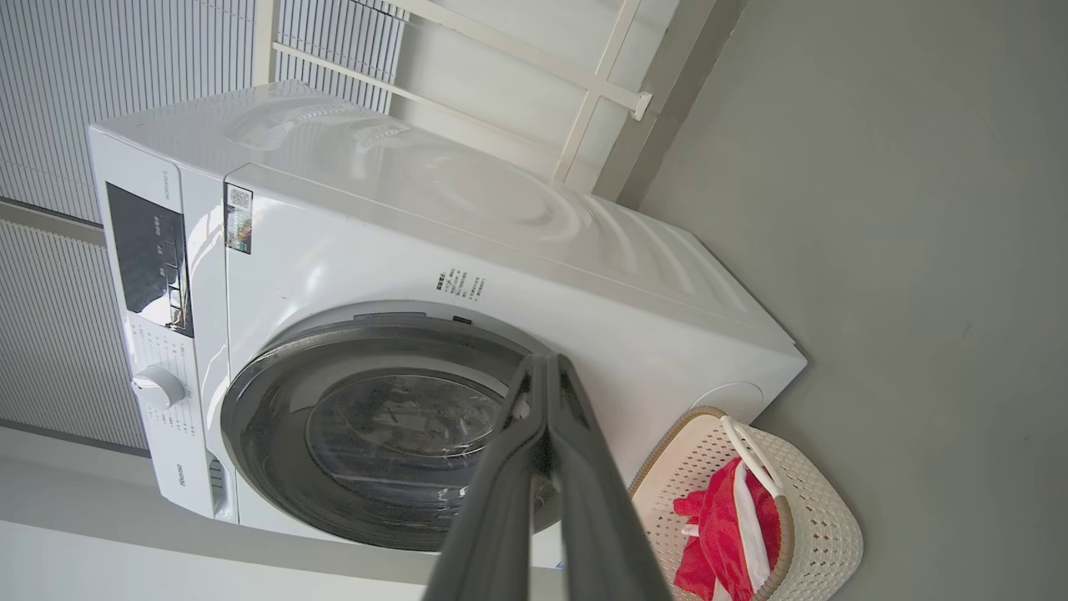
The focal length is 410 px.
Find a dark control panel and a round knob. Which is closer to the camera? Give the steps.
Dark control panel: at (151, 258), depth ≈ 40.7 cm
Round knob: at (158, 386), depth ≈ 47.5 cm
Compare the depths: 40.7 < 47.5
Closer to the camera: dark control panel
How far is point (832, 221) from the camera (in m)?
0.548
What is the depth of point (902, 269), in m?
0.442
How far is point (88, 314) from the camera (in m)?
1.360
